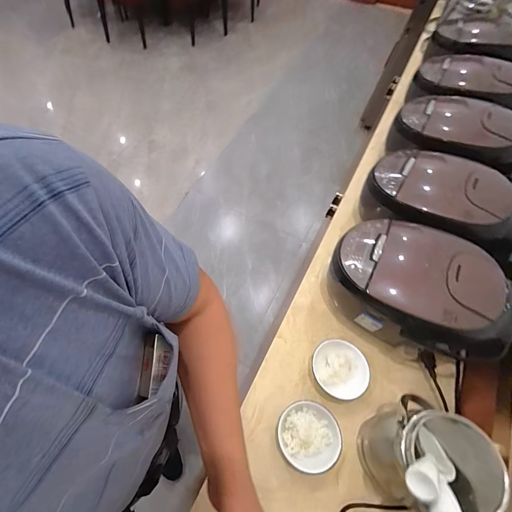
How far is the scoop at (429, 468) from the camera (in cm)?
44.6
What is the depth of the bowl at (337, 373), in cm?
62.0
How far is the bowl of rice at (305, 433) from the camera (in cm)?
56.8
